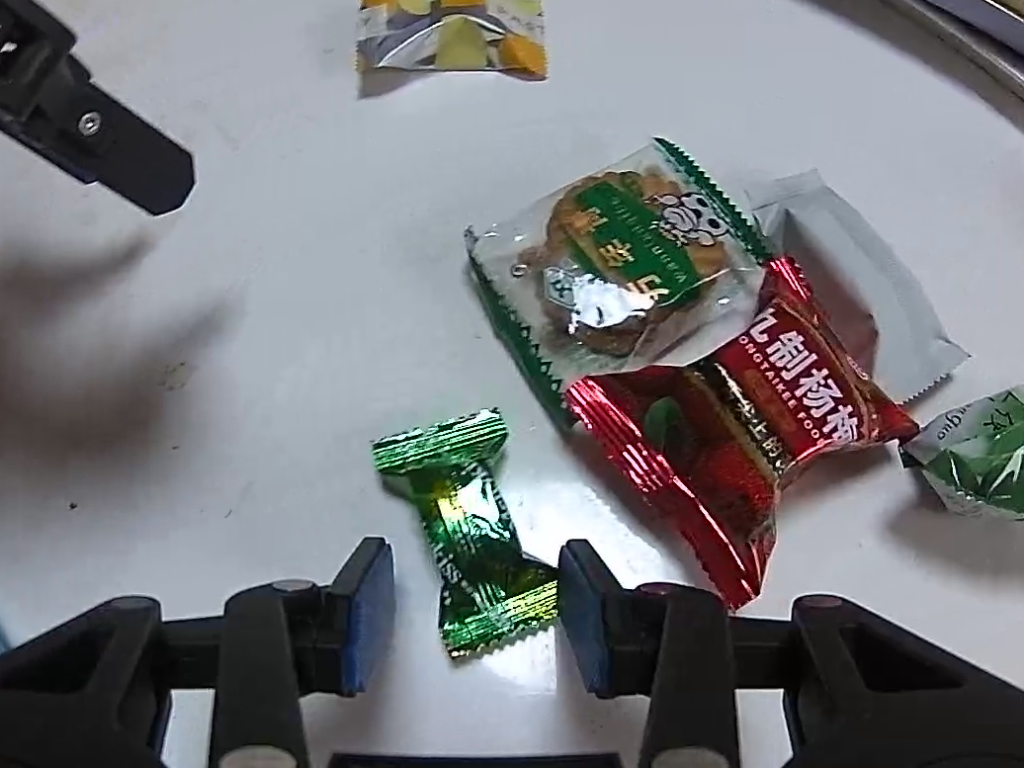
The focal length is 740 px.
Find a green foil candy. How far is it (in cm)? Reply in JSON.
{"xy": [497, 594], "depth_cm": 16.9}
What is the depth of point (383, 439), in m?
0.19
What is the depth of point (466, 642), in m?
0.17
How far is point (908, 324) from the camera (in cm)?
18.1
